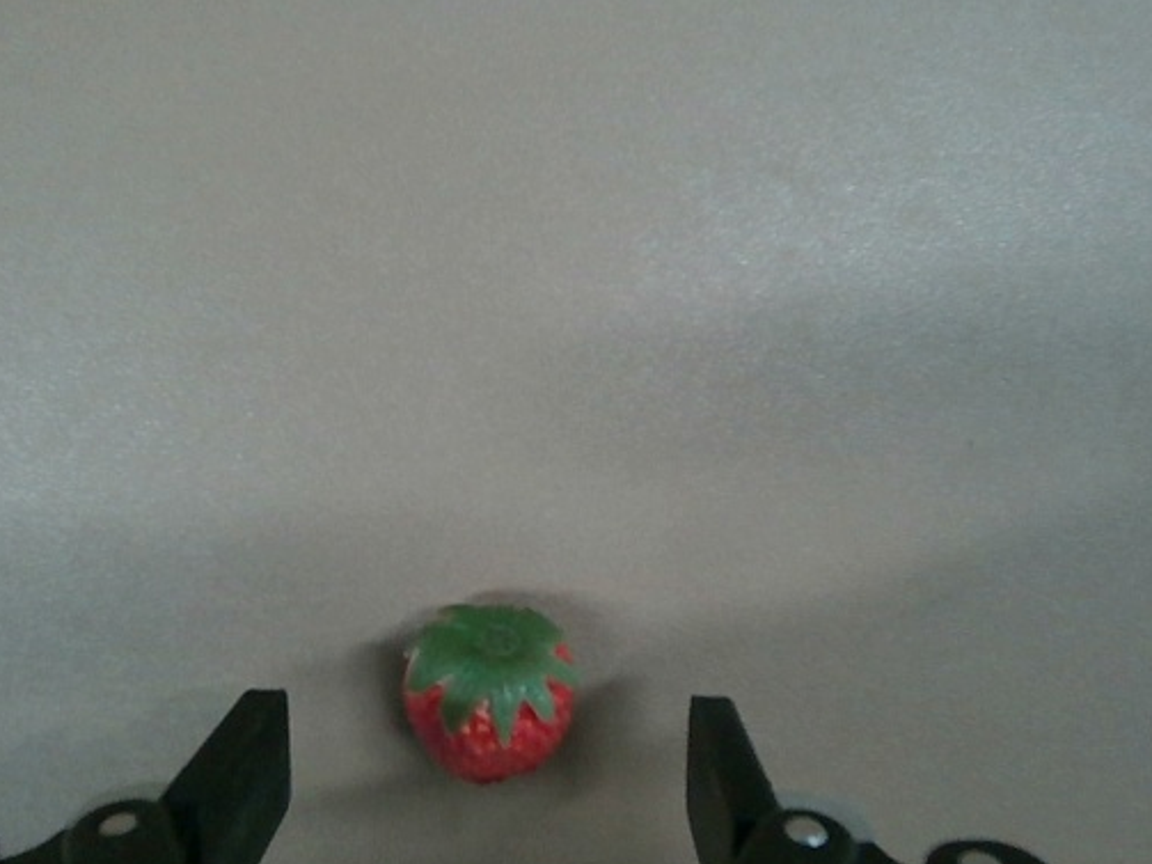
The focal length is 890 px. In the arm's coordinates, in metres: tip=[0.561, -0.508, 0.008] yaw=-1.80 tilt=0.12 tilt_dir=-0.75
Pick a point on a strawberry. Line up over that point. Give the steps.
Strawberry: at (493, 674)
Where the gripper would land: (487, 762)
Offset right in the image ≈ 0.002 m
Offset up in the image ≈ 0.020 m
Image right, in the arm's axes = (cos(yaw), sin(yaw)) = (cos(-1.80), sin(-1.80)) = (-0.227, -0.974)
Image up, in the arm's axes = (-sin(yaw), cos(yaw)) = (0.974, -0.227)
Move = offset right · image right + offset up · image up = 0.002 · (-0.227, -0.974) + 0.020 · (0.974, -0.227) = (0.019, -0.006) m
Goal = tip + move = (0.561, -0.508) + (0.019, -0.006) = (0.580, -0.514) m
Distance to move = √(0.019² + (-0.006)²) = 0.01992 m
Lined up before the move (within 0.02 m)? 0.01992 < 0.02, so yes
